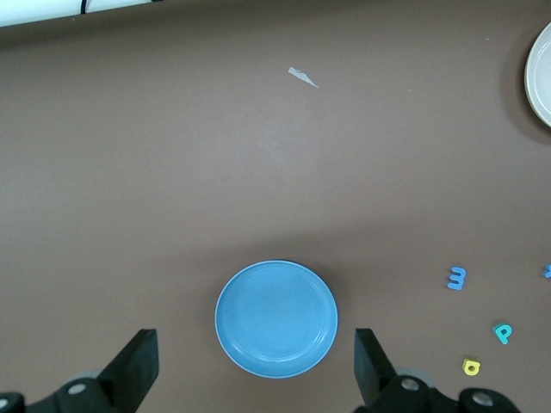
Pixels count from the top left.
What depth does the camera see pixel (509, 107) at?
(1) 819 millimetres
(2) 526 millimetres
(2)
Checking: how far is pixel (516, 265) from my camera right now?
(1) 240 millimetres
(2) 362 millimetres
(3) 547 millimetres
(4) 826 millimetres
(3)
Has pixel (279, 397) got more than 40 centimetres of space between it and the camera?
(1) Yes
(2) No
(1)
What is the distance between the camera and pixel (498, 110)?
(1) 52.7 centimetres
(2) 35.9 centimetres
(1)
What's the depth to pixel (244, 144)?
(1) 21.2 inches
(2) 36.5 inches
(1)
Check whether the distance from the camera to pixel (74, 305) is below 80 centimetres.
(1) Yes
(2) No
(1)
